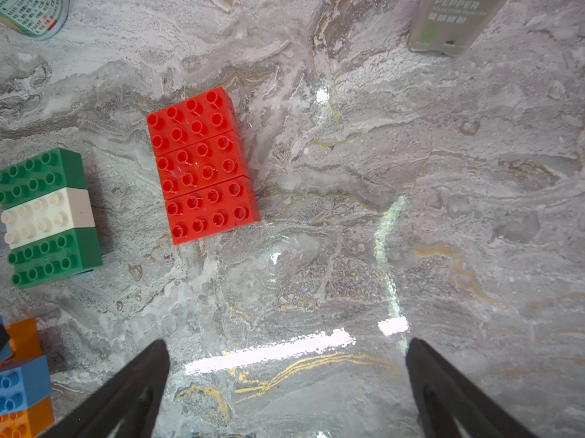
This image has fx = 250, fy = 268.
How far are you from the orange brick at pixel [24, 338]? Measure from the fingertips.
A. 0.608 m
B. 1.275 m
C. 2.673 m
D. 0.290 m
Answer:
D
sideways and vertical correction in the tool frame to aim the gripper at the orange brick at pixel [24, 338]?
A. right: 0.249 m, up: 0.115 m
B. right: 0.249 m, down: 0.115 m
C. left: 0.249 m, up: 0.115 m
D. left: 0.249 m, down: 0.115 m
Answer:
D
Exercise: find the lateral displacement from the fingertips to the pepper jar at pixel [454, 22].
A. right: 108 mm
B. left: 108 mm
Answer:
A
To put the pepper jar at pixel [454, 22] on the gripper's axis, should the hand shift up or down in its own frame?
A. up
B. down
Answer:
A
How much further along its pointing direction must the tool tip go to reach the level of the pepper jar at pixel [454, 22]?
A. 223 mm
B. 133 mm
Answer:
B
